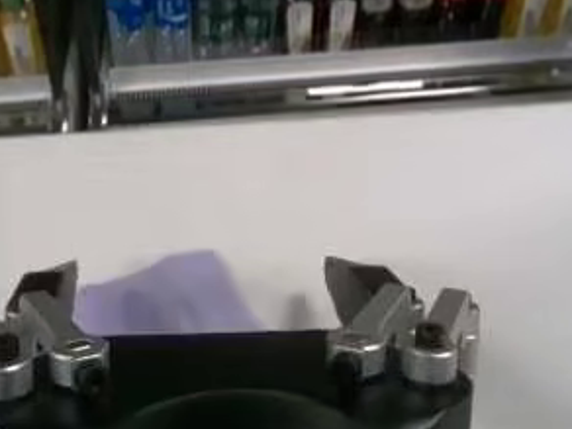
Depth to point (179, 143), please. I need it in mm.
290 millimetres
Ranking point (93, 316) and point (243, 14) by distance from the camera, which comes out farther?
Point (243, 14)
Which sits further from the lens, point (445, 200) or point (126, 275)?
Point (445, 200)
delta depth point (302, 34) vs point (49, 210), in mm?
870 millimetres
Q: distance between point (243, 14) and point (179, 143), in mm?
865 millimetres
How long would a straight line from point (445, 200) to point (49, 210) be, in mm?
160 millimetres
